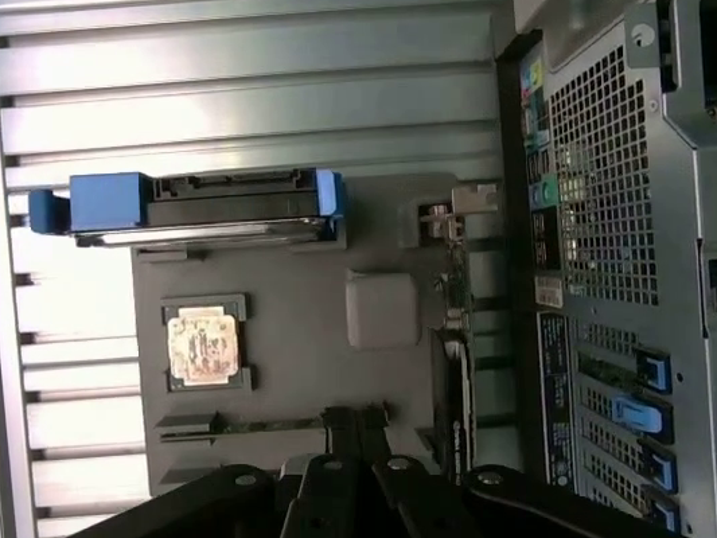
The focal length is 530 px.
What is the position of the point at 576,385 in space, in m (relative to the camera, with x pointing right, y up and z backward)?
(0.137, -0.074, -0.341)

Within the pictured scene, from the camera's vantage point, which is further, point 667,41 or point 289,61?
point 289,61

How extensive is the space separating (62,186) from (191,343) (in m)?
0.139

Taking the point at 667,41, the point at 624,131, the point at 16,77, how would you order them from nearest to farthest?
the point at 667,41, the point at 624,131, the point at 16,77

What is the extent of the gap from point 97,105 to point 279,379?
0.719 ft

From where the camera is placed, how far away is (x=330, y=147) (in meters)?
0.352

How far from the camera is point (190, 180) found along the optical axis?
197 millimetres

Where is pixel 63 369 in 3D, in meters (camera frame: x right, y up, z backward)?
(-0.199, -0.068, -0.346)

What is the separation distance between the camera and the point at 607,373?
0.991 feet

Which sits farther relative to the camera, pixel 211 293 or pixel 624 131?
pixel 211 293

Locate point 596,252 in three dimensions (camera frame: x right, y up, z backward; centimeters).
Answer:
(11.7, 0.8, -26.5)

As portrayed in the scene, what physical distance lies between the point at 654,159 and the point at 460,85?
0.171 metres

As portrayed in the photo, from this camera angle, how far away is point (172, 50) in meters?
0.345

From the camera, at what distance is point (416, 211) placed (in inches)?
12.22

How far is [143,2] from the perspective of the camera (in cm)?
34.4

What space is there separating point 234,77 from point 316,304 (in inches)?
6.33

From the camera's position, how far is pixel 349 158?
13.89 inches

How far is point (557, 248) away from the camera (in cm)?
30.7

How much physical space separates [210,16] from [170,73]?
1.83 inches

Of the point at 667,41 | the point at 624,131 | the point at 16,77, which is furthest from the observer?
the point at 16,77

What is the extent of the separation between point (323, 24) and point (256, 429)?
26.8 cm

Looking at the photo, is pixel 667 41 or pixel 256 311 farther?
pixel 256 311

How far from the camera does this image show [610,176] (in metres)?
0.246
